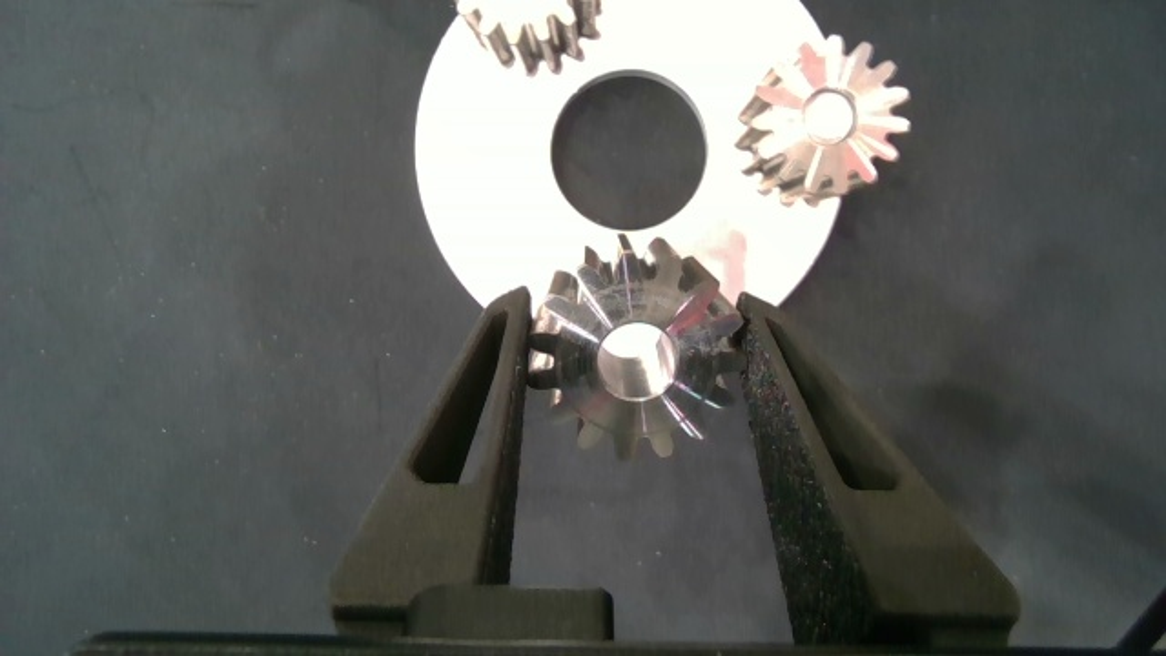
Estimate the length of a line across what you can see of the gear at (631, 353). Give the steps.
Physical size ≈ 3.8 cm
Edge pixels: (564, 409), (718, 283)
Size in the image = √((718 - 564)² + (409 - 283)²) = 199 px
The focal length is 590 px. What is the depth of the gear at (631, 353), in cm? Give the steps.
Distance from the camera = focal length × physical size / size in the image = 590 × 3.8 / 199 = 11.3 cm
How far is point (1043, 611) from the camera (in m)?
0.21
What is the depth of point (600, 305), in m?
0.11
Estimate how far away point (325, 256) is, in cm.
20.0
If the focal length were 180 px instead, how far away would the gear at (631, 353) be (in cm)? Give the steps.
Distance from the camera = focal length × physical size / size in the image = 180 × 3.8 / 199 = 3.4 cm
